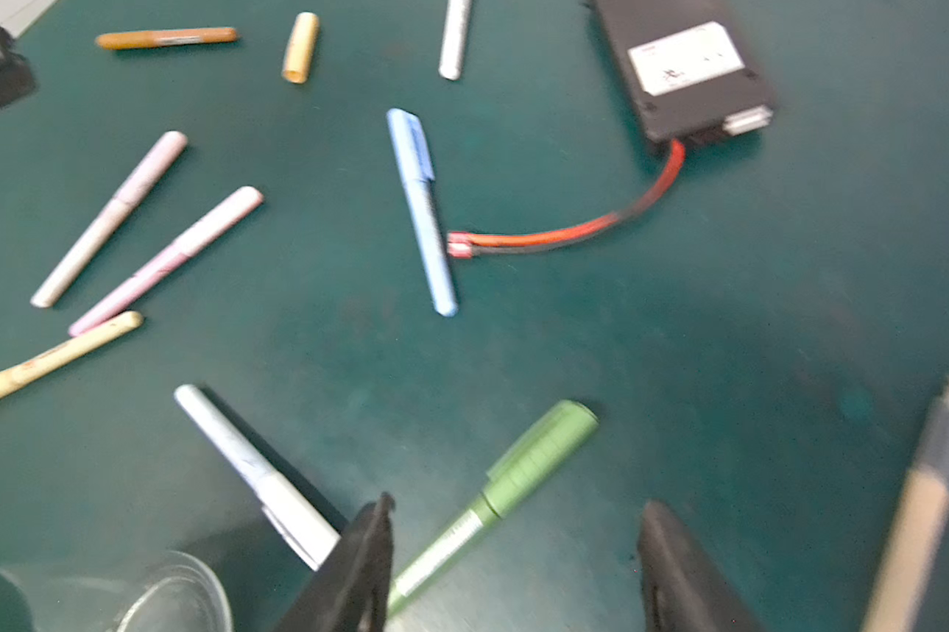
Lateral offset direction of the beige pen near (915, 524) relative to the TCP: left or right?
right
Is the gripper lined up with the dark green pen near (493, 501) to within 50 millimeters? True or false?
false
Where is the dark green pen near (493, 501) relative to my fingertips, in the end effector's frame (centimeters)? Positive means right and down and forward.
-0.7, 10.4, 8.5
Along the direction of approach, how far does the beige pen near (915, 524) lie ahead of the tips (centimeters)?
5.9
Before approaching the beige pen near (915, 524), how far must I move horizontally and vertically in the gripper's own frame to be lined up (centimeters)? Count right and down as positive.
15.1, 8.4
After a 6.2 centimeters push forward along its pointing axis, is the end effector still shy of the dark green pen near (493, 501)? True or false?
true
